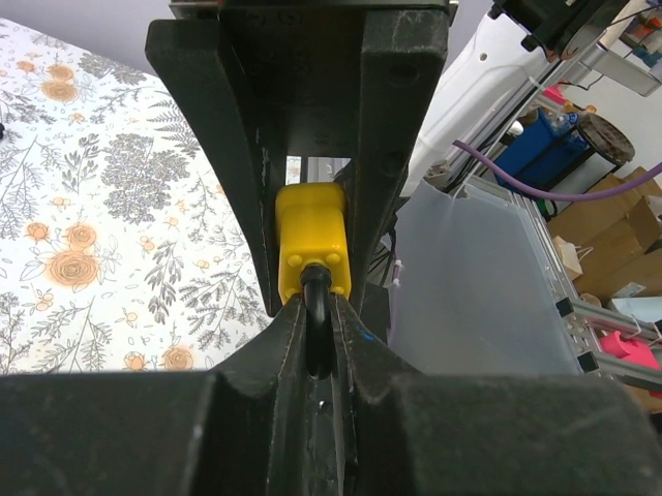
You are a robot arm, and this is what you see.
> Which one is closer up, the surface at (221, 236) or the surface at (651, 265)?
The surface at (221, 236)
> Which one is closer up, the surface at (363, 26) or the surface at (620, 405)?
The surface at (620, 405)
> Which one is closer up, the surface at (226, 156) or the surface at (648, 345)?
The surface at (226, 156)
